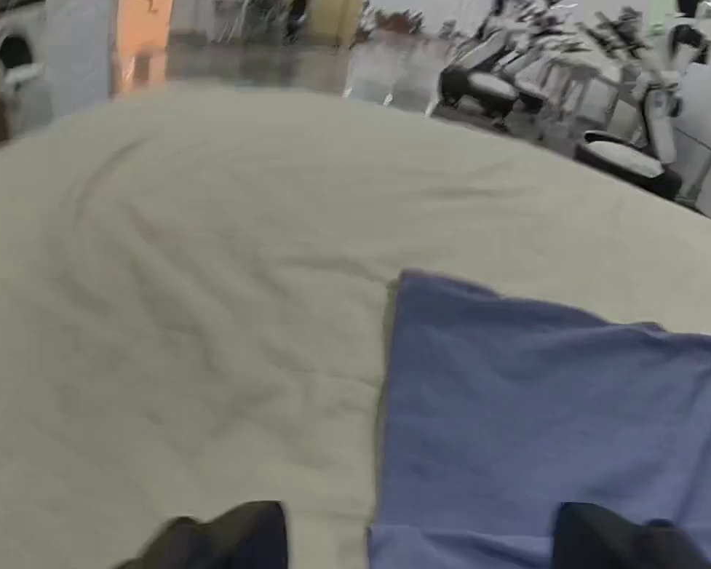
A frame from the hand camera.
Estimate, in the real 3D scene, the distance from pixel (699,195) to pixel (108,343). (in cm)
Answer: 387.9 cm.
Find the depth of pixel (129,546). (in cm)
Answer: 13.9 cm.
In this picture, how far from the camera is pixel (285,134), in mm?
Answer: 590 mm.
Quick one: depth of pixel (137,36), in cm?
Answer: 586.9 cm.
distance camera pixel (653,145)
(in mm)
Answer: 2070 mm.
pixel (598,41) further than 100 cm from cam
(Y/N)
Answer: Y.
